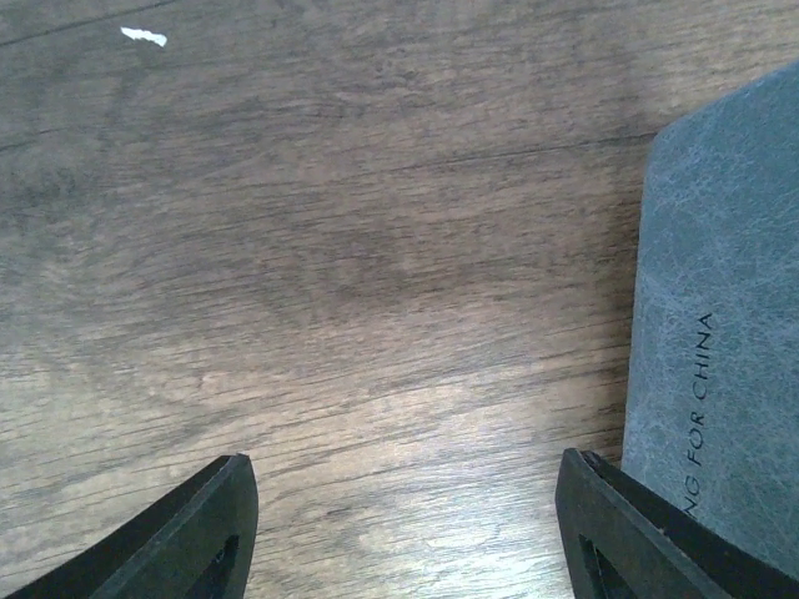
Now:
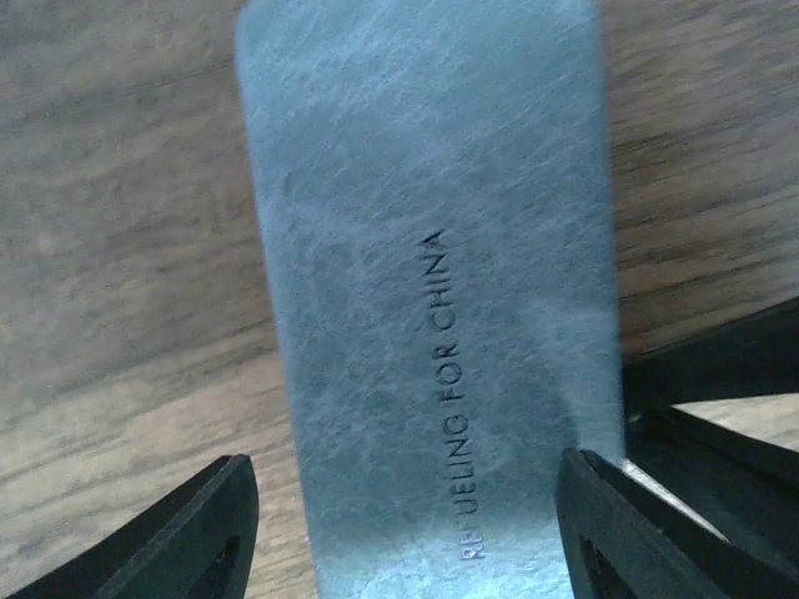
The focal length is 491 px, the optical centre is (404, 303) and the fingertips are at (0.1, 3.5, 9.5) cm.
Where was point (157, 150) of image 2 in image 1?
[516, 203]
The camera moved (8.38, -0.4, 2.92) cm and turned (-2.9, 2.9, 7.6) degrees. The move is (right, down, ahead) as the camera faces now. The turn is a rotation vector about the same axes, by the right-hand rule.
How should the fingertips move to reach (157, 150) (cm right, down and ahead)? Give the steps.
Same point in image 1: (516, 203)
Lens distortion: small
Corrected for the turn = (516, 203) rotated by (2.9, -2.9, -7.6) degrees = (476, 166)
Parallax in x = 476 - 157 = 319 px
Pixels from centre = 476 - 404 = 72 px
Depth = (focal length · move right - pixels from centre · move ahead) / parallax = (491 · 8.38 - 72 · 2.92) / 319 = (4114.58 - 210.24) / 319 = 3904.34 / 319 = 12.2 cm
Right of the camera = (x - centre x) · depth / focal length = (157 - 404) · 12.2 / 491 = -6.1 cm
Down from the camera = (y - centre y) · depth / focal length = (150 - 303) · 12.2 / 491 = -3.8 cm
From the fingertips = (right, down, depth) - fingertips = (-6.1, -3.8, 12.2) - (0.1, 3.5, 9.5) = (-6.2, -7.3, 2.7) cm
Is that point where the fingertips would close? no
